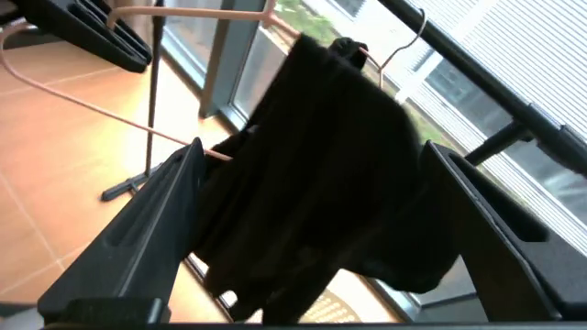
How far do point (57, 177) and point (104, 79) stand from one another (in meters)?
0.580

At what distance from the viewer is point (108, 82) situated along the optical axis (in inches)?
59.08

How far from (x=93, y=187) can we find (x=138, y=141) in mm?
289

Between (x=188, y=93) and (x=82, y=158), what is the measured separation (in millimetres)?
627

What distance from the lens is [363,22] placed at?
0.932 m

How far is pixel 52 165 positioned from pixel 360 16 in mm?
1315

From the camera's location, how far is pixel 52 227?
1.089 meters

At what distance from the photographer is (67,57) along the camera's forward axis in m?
1.485

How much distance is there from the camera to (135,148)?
1.373 meters

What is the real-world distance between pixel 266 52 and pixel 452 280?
1262 millimetres

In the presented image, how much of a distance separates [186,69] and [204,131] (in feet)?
1.186

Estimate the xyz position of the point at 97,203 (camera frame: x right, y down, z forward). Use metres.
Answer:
(-0.783, 0.164, 1.190)

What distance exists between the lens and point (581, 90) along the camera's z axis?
0.642 metres

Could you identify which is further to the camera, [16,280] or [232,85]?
[232,85]

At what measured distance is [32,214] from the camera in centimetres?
108.7

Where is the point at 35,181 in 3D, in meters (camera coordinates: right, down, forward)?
(-1.000, 0.073, 1.145)

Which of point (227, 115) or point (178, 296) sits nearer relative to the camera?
point (178, 296)

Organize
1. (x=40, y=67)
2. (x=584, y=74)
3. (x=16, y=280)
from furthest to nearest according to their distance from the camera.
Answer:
(x=40, y=67) → (x=16, y=280) → (x=584, y=74)

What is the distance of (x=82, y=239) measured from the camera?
1.106 meters

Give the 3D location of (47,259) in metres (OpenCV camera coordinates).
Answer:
(-0.864, 0.343, 1.036)

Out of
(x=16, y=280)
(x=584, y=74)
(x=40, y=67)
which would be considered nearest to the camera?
(x=584, y=74)

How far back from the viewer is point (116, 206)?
1.210 meters

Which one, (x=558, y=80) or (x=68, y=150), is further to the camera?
(x=68, y=150)
